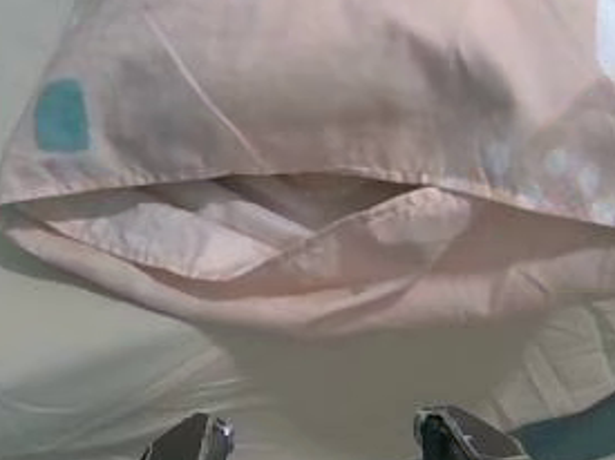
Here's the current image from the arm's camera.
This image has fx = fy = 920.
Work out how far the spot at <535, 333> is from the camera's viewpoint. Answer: 64.1 cm.
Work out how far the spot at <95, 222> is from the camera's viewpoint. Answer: 54.7 cm.
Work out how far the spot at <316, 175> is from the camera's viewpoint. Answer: 53.8 cm.
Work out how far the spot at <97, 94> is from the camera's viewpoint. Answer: 51.9 cm.
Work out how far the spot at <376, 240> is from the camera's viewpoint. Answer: 49.1 cm.
